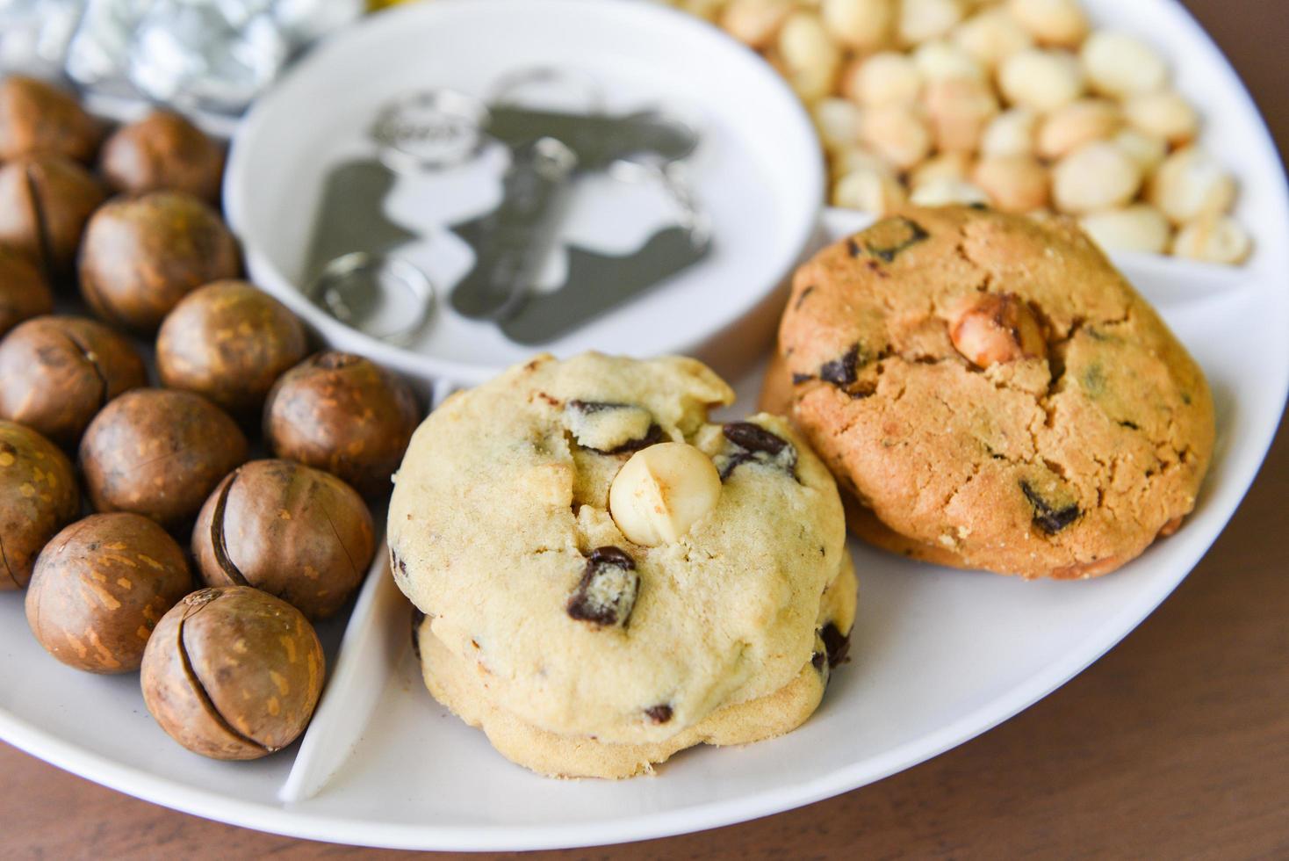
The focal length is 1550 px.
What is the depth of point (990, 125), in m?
0.30
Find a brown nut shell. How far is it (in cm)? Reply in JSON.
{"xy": [232, 673], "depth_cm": 19.8}
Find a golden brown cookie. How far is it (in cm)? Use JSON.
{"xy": [994, 396], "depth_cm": 22.5}
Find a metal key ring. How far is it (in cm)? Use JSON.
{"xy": [370, 285], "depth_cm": 28.0}
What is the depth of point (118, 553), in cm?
20.9
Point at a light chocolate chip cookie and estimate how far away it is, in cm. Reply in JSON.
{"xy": [617, 566], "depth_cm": 20.4}
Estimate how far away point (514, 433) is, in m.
0.22
